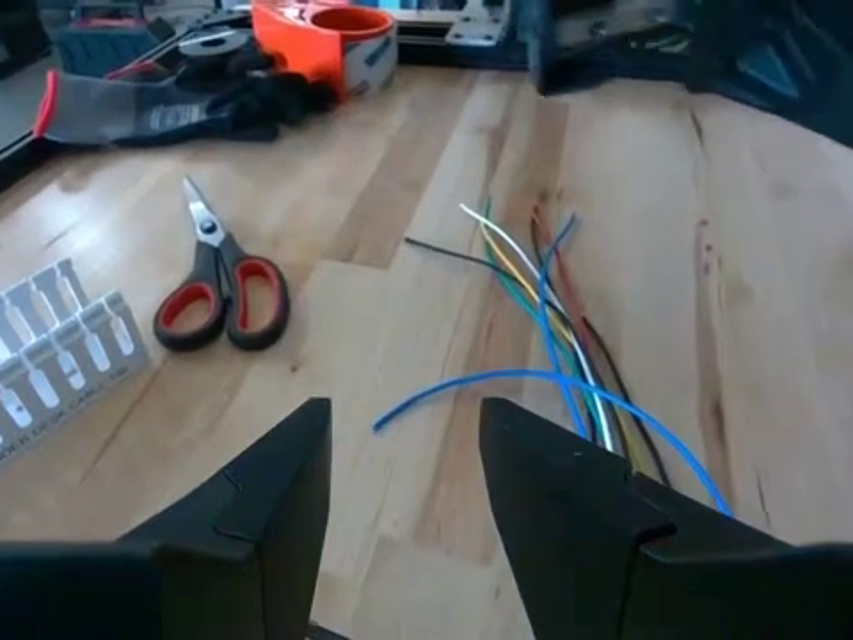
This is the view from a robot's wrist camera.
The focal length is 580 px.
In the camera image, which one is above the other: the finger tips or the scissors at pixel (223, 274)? The scissors at pixel (223, 274)
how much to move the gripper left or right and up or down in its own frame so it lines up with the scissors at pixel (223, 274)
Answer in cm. 8.7 centimeters to the left; 3.3 centimeters down
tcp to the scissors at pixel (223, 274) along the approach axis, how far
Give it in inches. About 9.3 inches
